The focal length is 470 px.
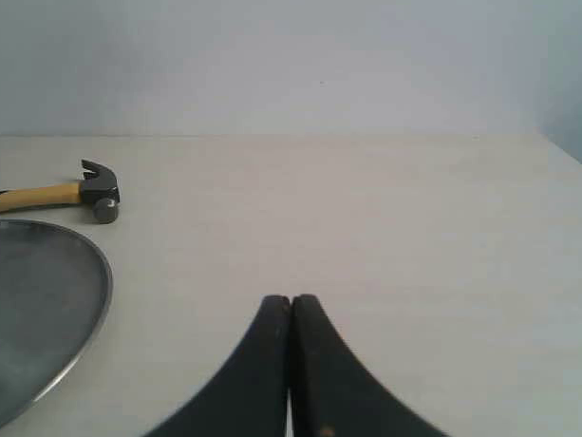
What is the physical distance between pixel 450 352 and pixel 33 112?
62.9cm

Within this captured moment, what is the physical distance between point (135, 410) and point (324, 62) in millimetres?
496

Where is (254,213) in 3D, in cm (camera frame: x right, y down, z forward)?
(-4.0, -0.6, 52.4)

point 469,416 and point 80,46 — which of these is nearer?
point 469,416

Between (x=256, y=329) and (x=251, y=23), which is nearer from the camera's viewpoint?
(x=256, y=329)

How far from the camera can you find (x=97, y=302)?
15.40 inches

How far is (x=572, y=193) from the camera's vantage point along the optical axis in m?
0.573

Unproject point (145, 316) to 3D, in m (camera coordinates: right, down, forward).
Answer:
(-0.120, 0.081, 0.392)

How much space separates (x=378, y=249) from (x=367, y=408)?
1.337ft

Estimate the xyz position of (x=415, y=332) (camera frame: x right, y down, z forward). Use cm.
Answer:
(10.0, 9.1, 38.2)

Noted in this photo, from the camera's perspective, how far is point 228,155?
64.6cm

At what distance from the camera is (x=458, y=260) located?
458 millimetres

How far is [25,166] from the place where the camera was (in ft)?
1.990

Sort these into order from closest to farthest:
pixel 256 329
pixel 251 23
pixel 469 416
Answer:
pixel 256 329, pixel 469 416, pixel 251 23

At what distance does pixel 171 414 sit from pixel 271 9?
1.610 feet

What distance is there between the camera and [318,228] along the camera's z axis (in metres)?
0.500

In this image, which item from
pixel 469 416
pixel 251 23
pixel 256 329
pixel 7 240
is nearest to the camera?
pixel 256 329

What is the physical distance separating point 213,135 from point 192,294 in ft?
1.137

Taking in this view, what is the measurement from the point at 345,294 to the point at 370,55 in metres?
0.373

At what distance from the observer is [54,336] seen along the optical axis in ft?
1.195

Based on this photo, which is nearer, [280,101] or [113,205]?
[113,205]

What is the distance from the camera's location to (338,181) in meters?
0.586

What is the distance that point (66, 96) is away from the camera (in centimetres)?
65.6
